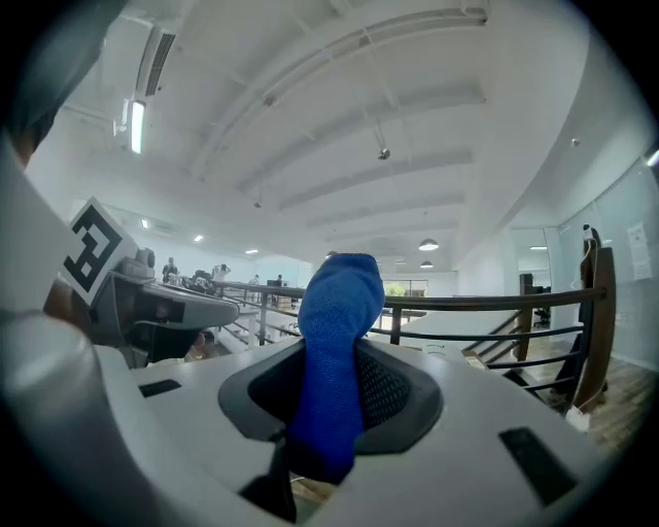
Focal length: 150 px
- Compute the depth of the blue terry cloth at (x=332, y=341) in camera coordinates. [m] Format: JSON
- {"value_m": 0.09}
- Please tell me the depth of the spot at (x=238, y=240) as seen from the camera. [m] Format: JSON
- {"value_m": 4.37}
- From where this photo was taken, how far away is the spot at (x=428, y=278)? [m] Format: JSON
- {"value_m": 5.40}
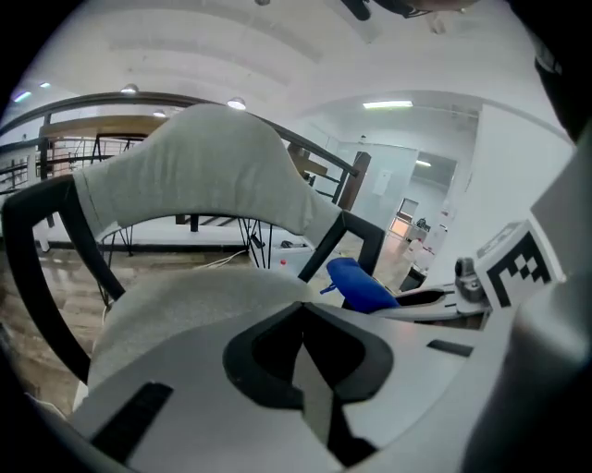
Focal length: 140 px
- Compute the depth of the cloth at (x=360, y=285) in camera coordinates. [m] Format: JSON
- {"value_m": 0.16}
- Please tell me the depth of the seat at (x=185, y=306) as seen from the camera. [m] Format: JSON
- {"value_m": 0.17}
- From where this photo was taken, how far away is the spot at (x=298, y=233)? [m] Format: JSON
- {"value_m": 0.37}
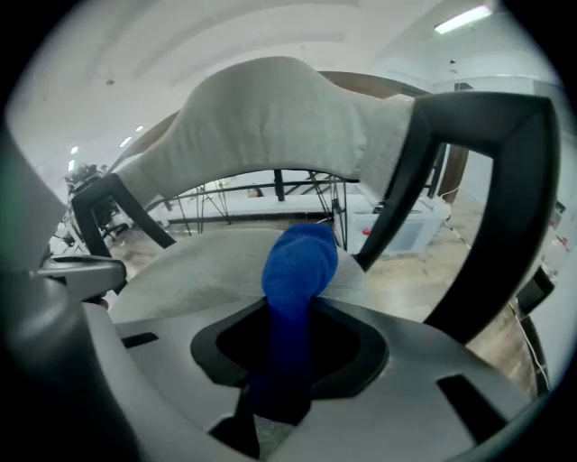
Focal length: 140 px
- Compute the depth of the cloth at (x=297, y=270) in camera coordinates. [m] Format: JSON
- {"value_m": 0.10}
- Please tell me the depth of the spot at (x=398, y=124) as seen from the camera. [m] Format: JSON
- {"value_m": 0.09}
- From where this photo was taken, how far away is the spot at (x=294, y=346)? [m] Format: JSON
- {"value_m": 0.08}
